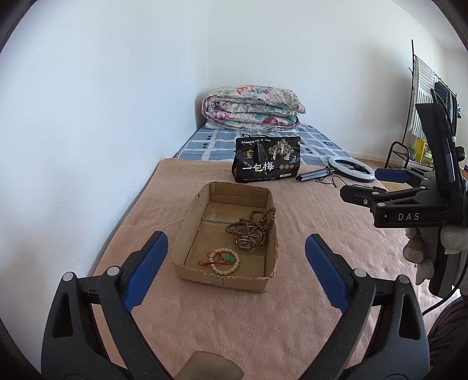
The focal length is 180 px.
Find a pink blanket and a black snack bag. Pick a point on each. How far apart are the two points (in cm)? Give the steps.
Pink blanket: at (272, 333), depth ≈ 20.8 cm
Black snack bag: at (262, 157), depth ≈ 58.2 cm
Difference in the image plane ≈ 32.4 cm
Depth difference = 58.2 - 20.8 = 37.4 cm
Distance = √(difference in the image plane² + depth difference²) = √(32.4² + 37.4²) = 49.5 cm
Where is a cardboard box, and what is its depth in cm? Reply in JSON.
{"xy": [220, 203], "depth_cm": 48.7}
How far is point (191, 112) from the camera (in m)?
1.076
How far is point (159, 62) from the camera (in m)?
0.549
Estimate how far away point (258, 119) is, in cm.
122.9
